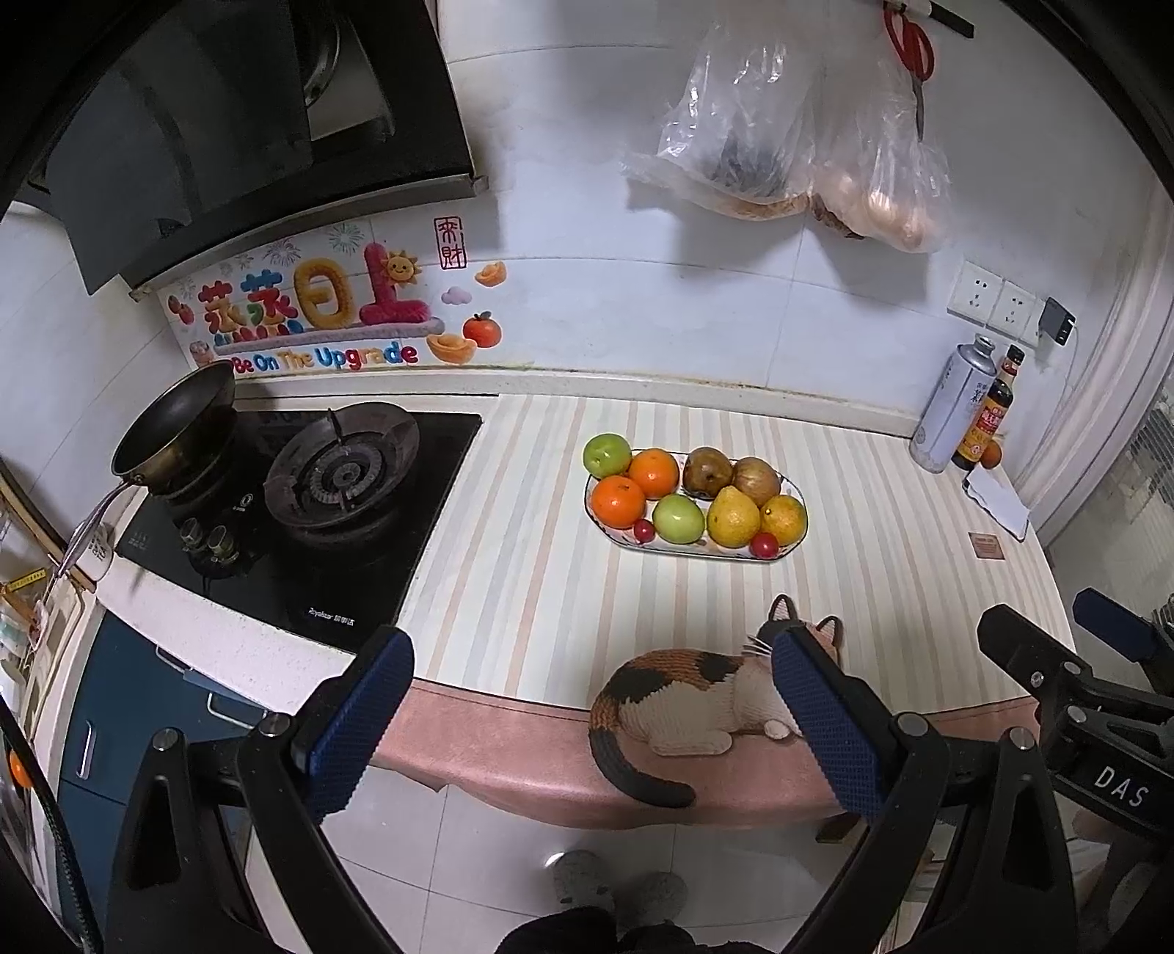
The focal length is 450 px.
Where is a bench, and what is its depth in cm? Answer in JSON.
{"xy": [514, 588], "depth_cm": 49.0}
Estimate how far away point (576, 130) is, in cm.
40.2
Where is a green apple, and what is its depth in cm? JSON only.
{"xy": [607, 454], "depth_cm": 52.4}
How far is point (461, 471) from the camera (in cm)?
60.8
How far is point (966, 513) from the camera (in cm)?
54.2
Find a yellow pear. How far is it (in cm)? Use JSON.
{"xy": [732, 516], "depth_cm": 47.2}
